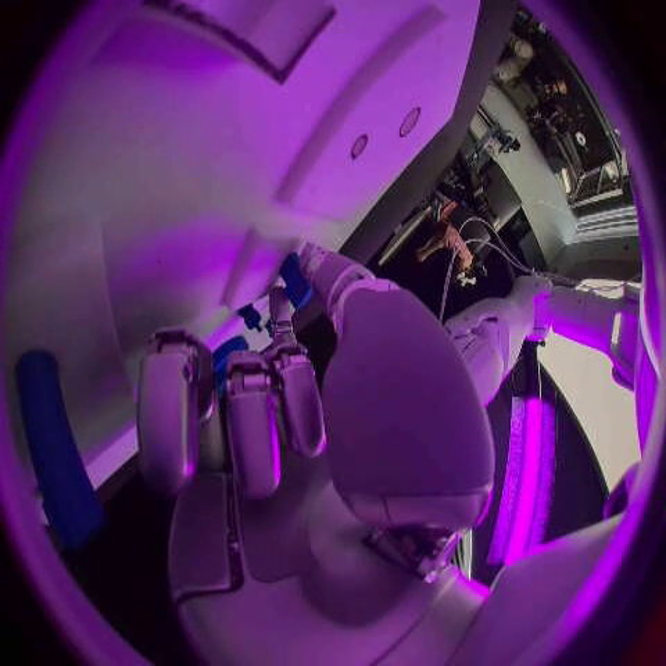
How far back from the lens is point x=225, y=163? 0.049 metres
Find the depth of point x=305, y=232. 0.127 metres
Which is further off, point x=383, y=135 or point x=186, y=232? point x=383, y=135
Point x=221, y=321 closer than point x=186, y=153? Answer yes or no. no
